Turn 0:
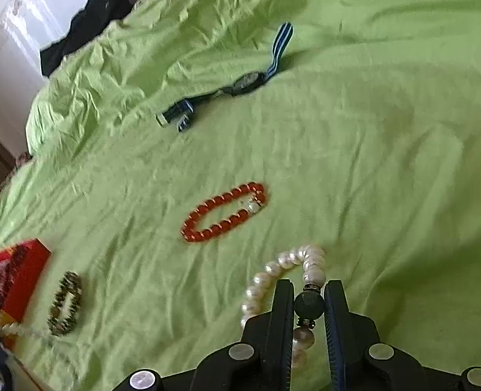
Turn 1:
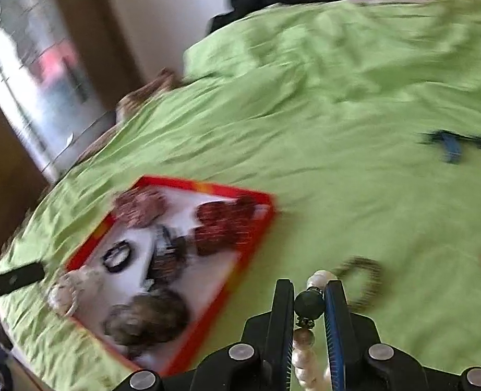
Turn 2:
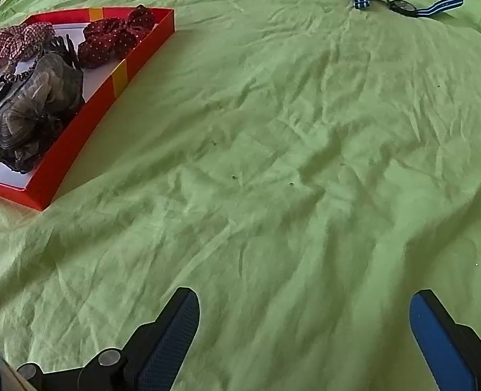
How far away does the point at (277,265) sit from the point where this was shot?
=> From where the picture was taken, the point at (277,265) is about 18.4 cm away.
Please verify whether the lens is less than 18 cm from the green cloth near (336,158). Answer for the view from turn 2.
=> no
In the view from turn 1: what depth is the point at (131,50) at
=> The image puts the point at (131,50) at a depth of 125.7 cm.
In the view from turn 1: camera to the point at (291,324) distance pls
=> The camera sees the point at (291,324) at a depth of 9.2 cm.
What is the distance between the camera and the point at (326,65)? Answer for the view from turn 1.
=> From where the picture was taken, the point at (326,65) is about 57.5 cm away.
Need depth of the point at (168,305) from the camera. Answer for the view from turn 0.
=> The depth of the point at (168,305) is 20.1 cm.
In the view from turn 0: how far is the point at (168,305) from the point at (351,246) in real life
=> The 3D distance between the point at (351,246) and the point at (168,305) comes to 12.5 cm.
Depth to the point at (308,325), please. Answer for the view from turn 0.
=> The image puts the point at (308,325) at a depth of 11.2 cm.
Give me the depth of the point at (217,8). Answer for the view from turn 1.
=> The estimated depth of the point at (217,8) from the camera is 98.2 cm.
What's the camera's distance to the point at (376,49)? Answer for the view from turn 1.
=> The point at (376,49) is at a depth of 51.1 cm.
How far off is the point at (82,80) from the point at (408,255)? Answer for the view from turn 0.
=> Straight-line distance, the point at (408,255) to the point at (82,80): 68.2 cm.
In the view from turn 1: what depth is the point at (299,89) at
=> From where the picture was taken, the point at (299,89) is about 62.1 cm away.
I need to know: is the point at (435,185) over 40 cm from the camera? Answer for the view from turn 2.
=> no
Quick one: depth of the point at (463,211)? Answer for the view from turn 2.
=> Measured from the camera, the point at (463,211) is 18.4 cm away.
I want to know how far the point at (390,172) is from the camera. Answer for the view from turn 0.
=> The z-distance from the camera to the point at (390,172) is 16.7 cm.
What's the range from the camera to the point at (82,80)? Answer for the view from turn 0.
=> Relative to the camera, the point at (82,80) sits at a depth of 59.3 cm.
